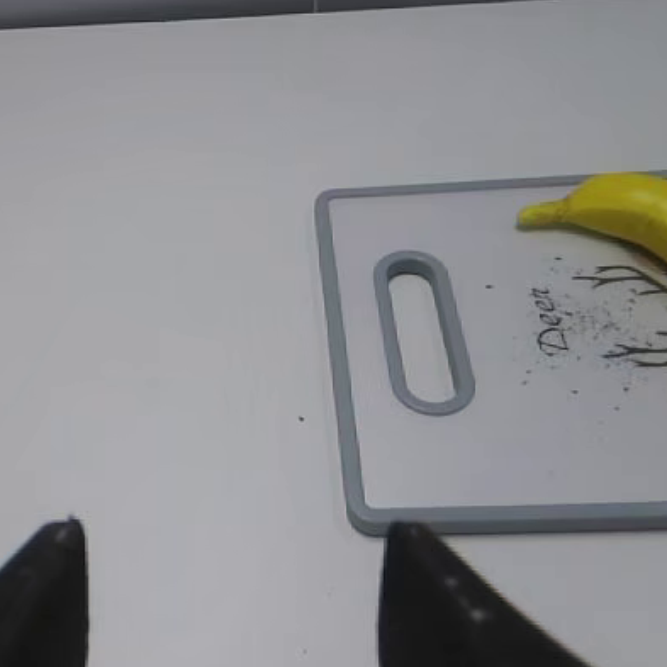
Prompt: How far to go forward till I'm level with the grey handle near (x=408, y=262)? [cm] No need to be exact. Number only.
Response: 36

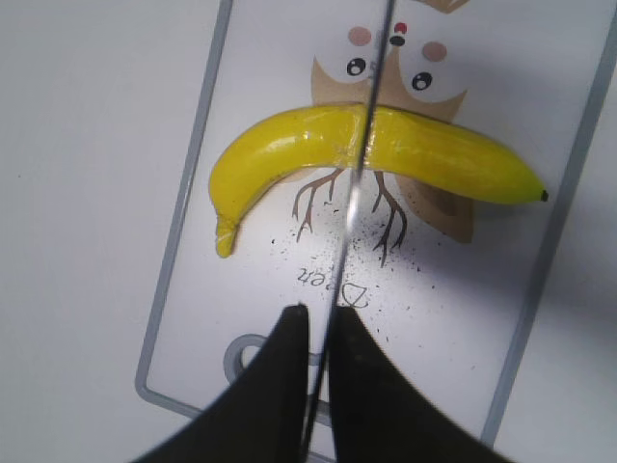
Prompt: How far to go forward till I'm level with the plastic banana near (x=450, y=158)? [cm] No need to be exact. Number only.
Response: 14

